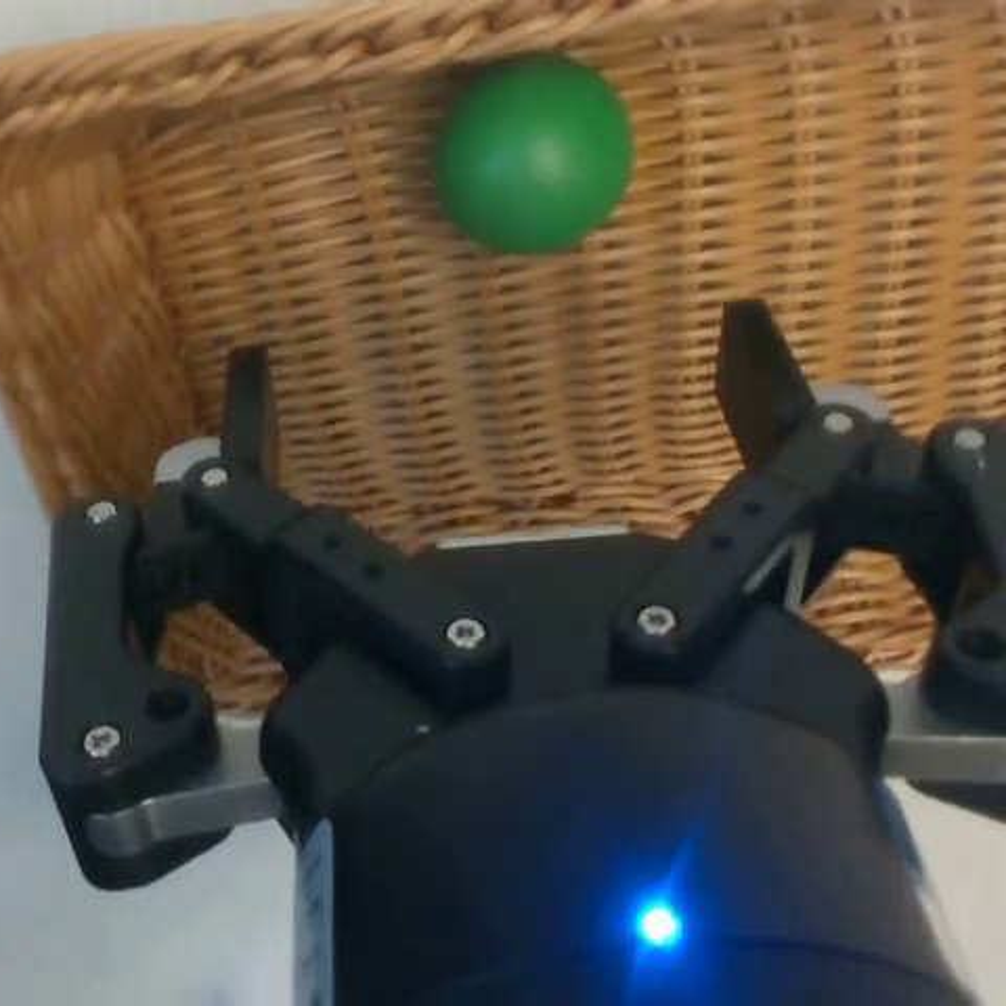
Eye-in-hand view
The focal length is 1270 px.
**Question:** Check whether the width of the ball at (535, 151) is under 70 mm. (Y/N)
**Answer:** Y

**Question:** Depth reading at the basket at (61, 315)? [millimeters]
**Answer:** 302 mm

